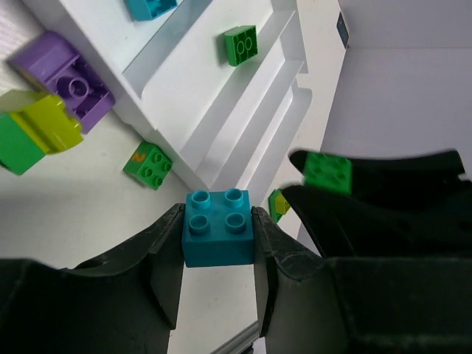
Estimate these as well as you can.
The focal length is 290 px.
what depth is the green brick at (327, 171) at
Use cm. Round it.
20
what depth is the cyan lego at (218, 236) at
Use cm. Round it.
12
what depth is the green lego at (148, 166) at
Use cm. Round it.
26
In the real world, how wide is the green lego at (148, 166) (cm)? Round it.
4
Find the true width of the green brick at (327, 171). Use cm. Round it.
3
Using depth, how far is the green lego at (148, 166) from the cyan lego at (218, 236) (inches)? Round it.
6
